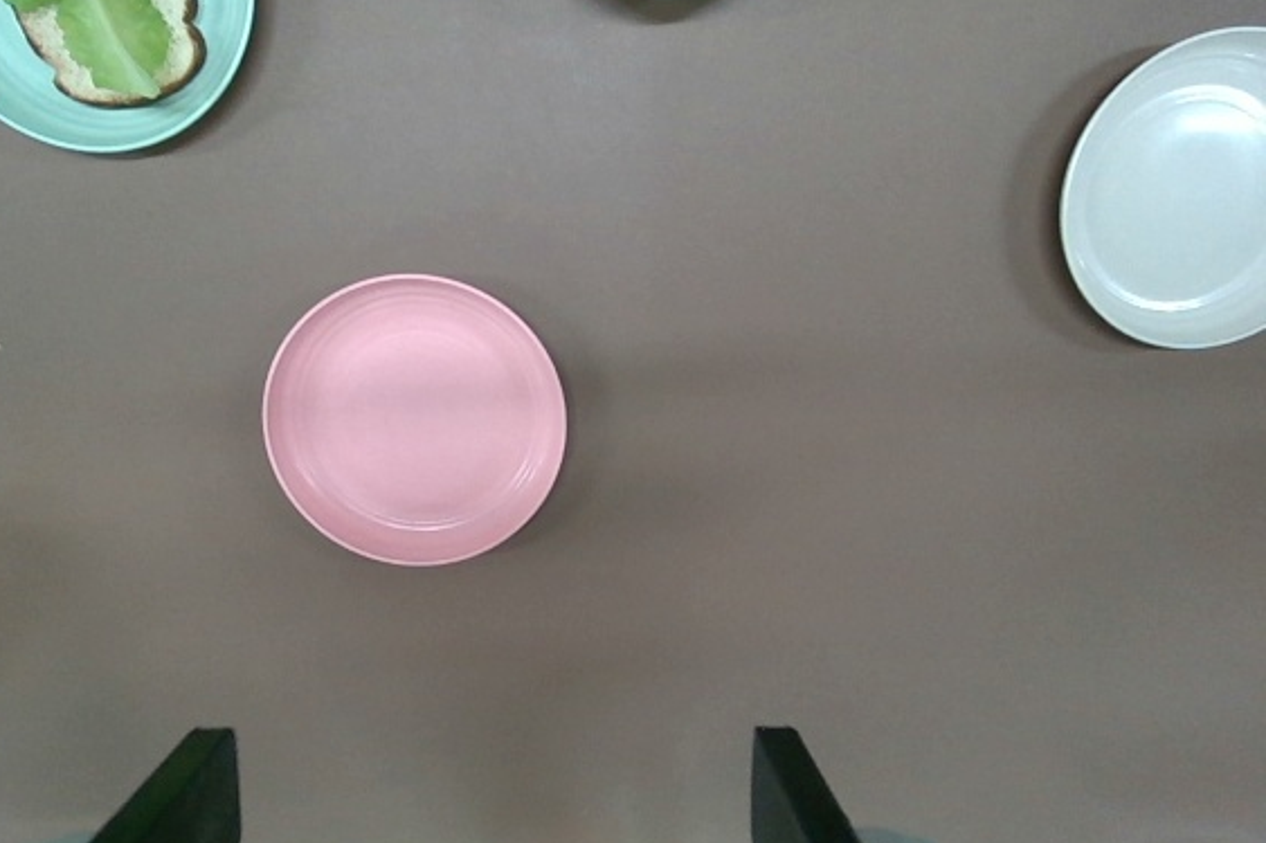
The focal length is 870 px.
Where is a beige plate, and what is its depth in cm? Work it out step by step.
Pixel: (1174, 189)
Edges: (1161, 50), (1161, 347)
Size in pixels = 347 - 50 = 297 px
True size ≈ 18.4 cm
Depth = focal length * true size / size in pixels = 870 * 18.4 / 297 = 53.9 cm
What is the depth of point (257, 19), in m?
0.529
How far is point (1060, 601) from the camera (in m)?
0.639
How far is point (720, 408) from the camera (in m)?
0.598
